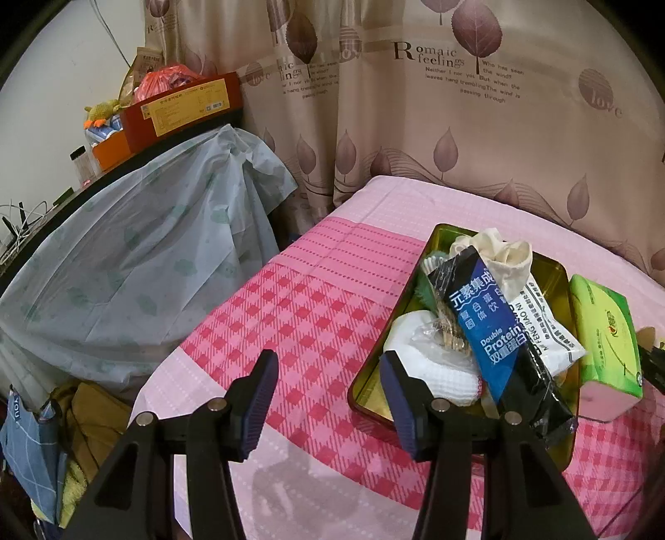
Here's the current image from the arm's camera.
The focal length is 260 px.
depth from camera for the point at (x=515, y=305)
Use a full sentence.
The point at (x=515, y=305) lies at roughly 6.3 inches from the camera.

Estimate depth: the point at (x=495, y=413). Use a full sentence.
The point at (x=495, y=413) lies at roughly 5.2 inches from the camera.

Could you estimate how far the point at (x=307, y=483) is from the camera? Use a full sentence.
In this image, the depth of the point at (x=307, y=483) is roughly 5.7 inches.

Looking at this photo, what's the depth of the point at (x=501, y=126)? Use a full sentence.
From where the picture was taken, the point at (x=501, y=126) is about 12.0 inches away.

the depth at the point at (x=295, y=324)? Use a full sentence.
From the lens, the point at (x=295, y=324) is about 9.9 inches away.

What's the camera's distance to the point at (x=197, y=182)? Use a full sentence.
The scene depth at the point at (x=197, y=182) is 21.8 inches.

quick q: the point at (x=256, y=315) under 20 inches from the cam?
Yes

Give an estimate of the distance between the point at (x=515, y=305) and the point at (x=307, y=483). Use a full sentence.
The real-world distance between the point at (x=515, y=305) and the point at (x=307, y=483) is approximately 8.2 inches.

